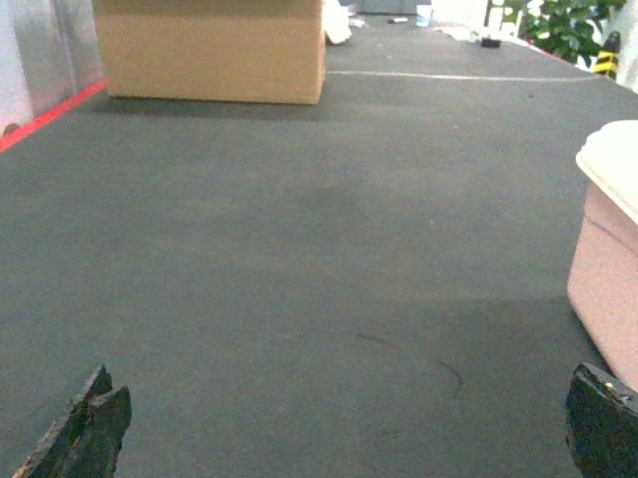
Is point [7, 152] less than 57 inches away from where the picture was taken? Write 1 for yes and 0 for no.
1

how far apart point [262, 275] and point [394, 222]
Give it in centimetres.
20.1 centimetres

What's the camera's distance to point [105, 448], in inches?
3.5 inches

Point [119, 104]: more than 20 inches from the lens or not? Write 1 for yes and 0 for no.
1

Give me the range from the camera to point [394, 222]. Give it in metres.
0.664 metres

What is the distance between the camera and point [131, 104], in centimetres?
111.9 centimetres

